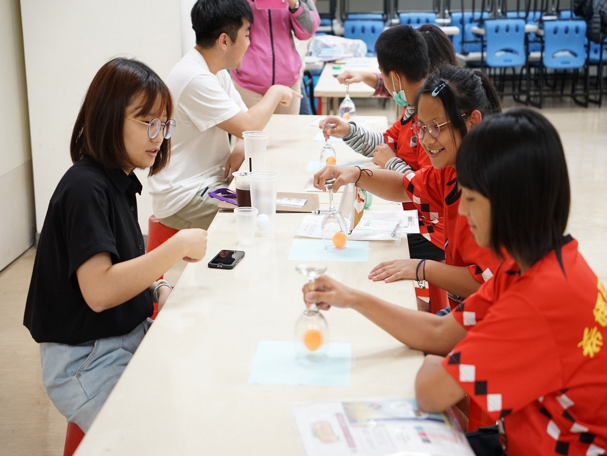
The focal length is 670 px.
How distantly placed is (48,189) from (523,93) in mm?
7283

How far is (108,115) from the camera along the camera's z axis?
1729 millimetres

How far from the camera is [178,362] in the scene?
1380 millimetres

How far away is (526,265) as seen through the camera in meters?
1.23

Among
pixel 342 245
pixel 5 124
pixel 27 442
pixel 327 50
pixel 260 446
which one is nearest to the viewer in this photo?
pixel 260 446

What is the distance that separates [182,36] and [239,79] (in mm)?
535

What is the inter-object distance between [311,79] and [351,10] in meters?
3.75

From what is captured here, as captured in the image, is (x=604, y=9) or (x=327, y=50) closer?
(x=327, y=50)

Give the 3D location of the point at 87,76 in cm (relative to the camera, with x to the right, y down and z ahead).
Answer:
(-124, -86, 386)

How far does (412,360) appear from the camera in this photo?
139cm

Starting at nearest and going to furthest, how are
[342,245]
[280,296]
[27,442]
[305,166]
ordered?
[280,296], [342,245], [27,442], [305,166]

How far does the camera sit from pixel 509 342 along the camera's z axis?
1153 mm

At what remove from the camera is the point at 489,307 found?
1384mm

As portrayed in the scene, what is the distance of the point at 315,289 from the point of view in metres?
1.39

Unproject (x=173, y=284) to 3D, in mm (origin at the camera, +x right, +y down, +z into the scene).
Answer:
(-702, 304, 3650)

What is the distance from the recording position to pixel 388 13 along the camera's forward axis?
937cm

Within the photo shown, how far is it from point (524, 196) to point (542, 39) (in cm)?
822

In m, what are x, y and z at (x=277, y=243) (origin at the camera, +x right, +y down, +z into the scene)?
(-0.08, 0.05, 2.07)

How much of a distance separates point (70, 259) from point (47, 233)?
136mm

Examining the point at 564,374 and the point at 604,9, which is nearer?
the point at 564,374

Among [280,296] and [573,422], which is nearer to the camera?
[573,422]

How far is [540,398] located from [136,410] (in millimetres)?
732

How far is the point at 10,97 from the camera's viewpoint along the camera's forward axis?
3828mm
